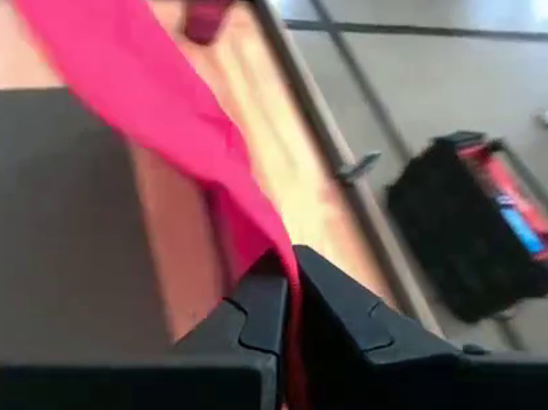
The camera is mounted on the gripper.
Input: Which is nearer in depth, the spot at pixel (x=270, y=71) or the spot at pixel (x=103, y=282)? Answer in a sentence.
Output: The spot at pixel (x=103, y=282) sits closer.
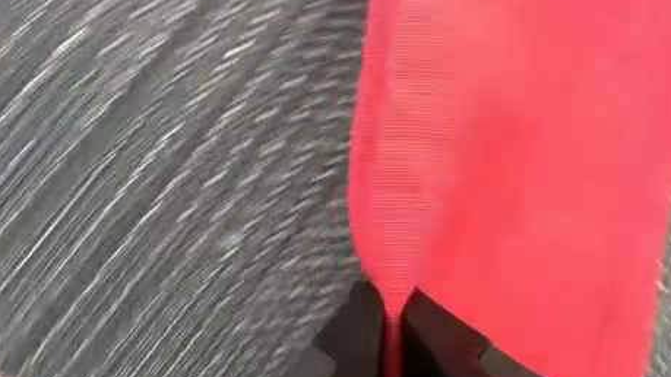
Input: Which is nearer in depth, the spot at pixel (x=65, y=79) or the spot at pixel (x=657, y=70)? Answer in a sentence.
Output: The spot at pixel (x=65, y=79) sits closer.
